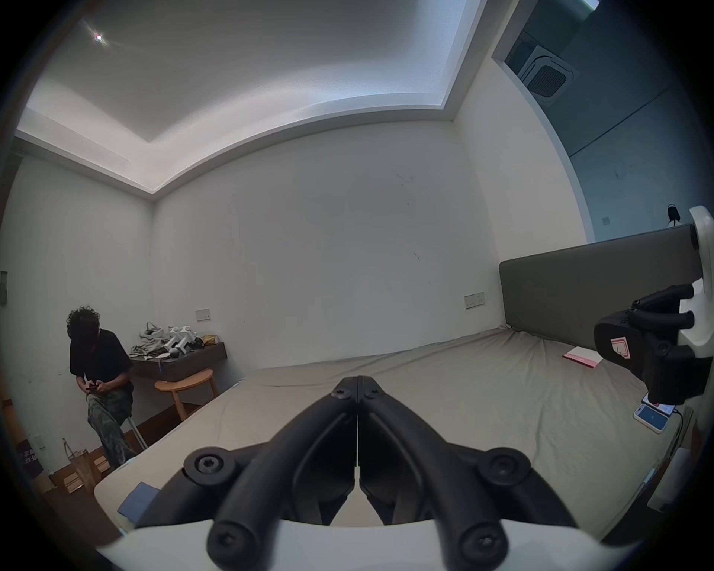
depth to the point at (501, 303): 1.41 meters
the point at (175, 267) distance to camera: 1.53 meters
range to the point at (359, 218): 1.46 meters
sensor-to-point at (282, 168) distance: 1.49 meters
depth reading for the point at (503, 261): 1.33 meters
the point at (280, 133) camera range: 1.38 meters
depth of the point at (253, 222): 1.50 meters
